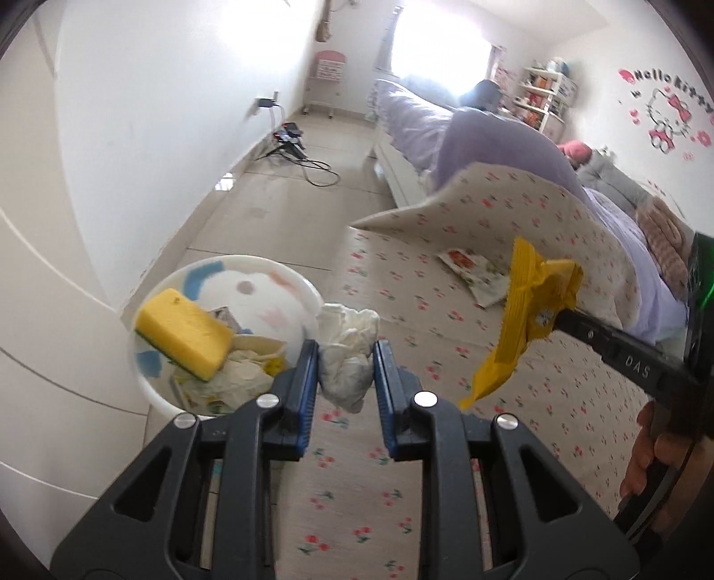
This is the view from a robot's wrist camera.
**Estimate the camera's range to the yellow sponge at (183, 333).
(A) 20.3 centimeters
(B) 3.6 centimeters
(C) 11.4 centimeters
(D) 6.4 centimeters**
(A)

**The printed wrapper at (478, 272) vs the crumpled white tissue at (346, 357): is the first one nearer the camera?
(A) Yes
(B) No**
(B)

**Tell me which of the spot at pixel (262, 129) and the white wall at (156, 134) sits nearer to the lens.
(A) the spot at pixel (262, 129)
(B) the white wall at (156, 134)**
(B)

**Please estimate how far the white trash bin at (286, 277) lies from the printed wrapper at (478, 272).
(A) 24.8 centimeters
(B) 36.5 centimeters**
(A)

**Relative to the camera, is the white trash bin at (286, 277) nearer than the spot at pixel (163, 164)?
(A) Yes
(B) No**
(A)

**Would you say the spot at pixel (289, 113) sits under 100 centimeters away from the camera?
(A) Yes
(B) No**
(B)

